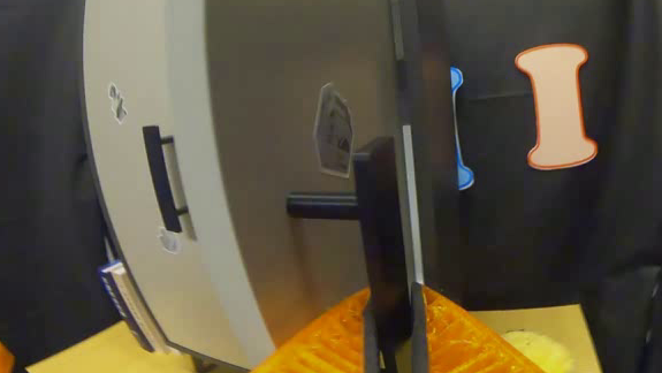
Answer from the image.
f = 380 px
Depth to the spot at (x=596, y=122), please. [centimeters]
Approximately 25.0 cm.
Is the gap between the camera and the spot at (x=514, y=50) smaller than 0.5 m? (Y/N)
Y.
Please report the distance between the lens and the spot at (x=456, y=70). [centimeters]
Around 28.3 cm.
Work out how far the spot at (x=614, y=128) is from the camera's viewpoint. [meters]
It's roughly 0.246 m from the lens.
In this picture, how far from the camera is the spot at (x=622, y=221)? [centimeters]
It's about 26.4 cm away.
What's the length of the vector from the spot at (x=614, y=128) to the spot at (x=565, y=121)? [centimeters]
About 4.8 cm.
